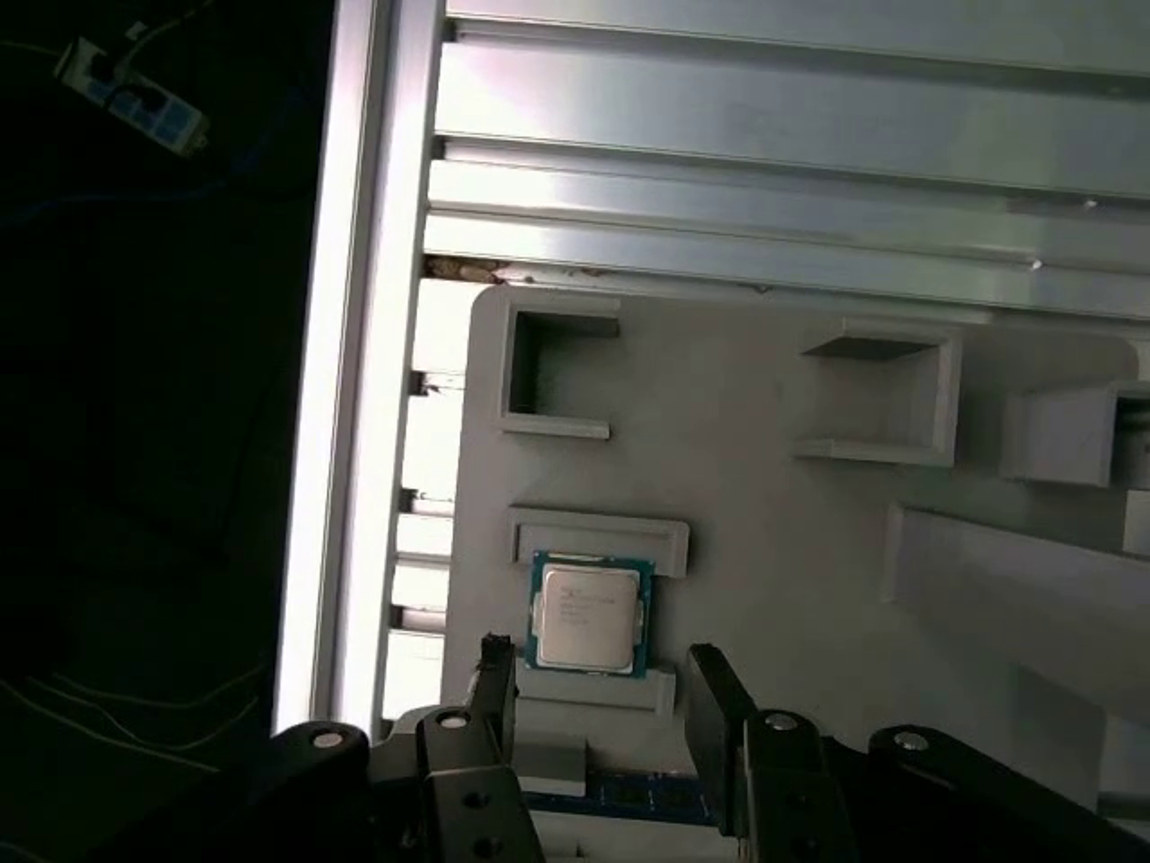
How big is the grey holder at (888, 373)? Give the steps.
Real span ≈ 3.8 cm
Edges: (872, 461), (883, 321)
Span in the image = √((883 − 872)² + (461 − 321)²) = 140 px
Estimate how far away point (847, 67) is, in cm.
23.4
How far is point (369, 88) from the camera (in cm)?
23.8
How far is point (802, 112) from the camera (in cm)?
23.5
